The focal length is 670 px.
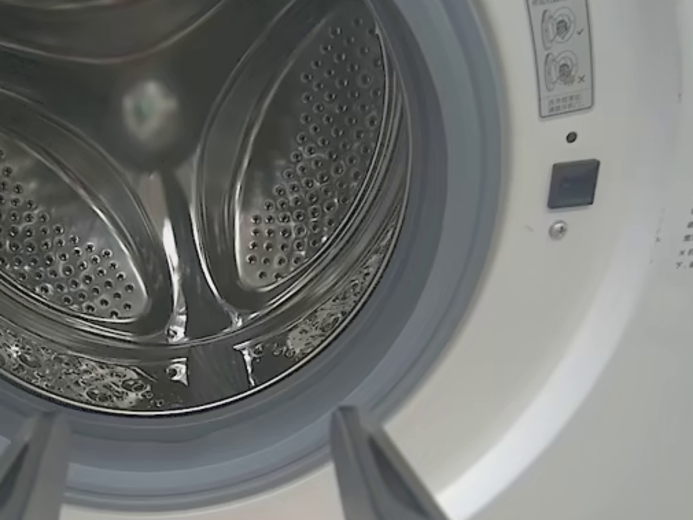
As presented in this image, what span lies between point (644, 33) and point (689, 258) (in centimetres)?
11.0

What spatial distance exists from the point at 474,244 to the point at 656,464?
6.73 inches

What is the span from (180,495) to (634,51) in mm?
302

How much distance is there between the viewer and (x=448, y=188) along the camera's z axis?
0.327 meters

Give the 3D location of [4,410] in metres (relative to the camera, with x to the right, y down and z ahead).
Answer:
(-0.177, 0.078, 0.319)

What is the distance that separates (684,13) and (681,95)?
0.106 feet

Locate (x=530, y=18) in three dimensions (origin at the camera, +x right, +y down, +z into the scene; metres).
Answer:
(0.071, -0.097, 0.309)

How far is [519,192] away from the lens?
0.340 m

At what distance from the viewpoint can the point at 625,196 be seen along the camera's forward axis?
341 millimetres

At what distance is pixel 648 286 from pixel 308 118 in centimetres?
35.5

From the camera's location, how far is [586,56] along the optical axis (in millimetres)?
320

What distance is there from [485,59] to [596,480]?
0.240 meters

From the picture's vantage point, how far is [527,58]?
314 mm

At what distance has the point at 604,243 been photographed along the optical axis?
1.142ft

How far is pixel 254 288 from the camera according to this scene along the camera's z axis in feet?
2.183

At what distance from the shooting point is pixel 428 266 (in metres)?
0.345

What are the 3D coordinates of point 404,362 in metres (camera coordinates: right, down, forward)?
(0.029, 0.054, 0.359)

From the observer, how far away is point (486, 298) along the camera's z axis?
360 millimetres
